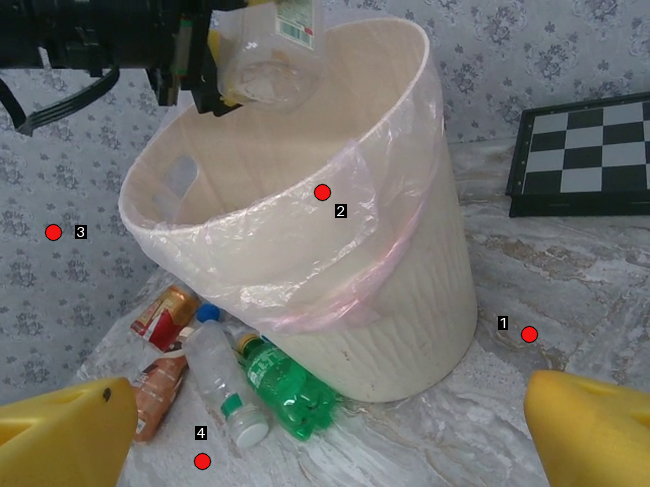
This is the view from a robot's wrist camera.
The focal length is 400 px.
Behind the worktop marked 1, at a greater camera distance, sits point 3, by 297 millimeters.
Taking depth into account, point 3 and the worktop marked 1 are 765 millimeters apart.
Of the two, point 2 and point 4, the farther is point 4.
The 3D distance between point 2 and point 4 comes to 412 millimeters.
